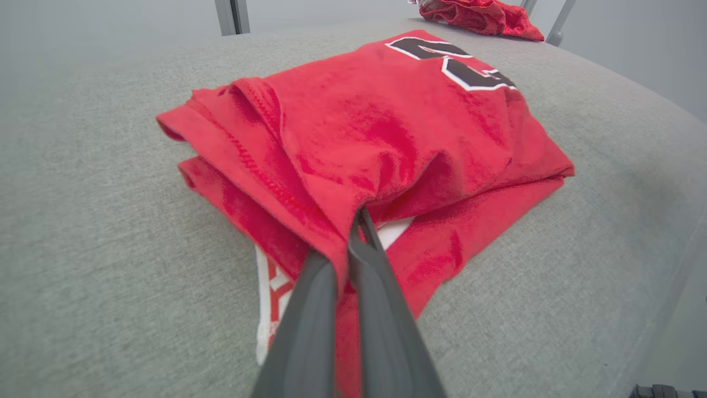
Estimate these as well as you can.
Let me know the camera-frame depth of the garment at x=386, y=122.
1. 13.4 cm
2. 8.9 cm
1

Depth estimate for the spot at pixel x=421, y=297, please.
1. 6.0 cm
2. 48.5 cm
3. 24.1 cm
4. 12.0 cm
4

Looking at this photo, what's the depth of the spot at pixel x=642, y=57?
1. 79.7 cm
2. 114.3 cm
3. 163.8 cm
1

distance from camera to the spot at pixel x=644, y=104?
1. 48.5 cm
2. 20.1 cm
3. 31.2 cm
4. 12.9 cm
3

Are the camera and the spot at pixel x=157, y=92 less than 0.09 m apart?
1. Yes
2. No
2

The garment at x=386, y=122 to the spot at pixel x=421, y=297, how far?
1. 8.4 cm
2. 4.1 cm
1

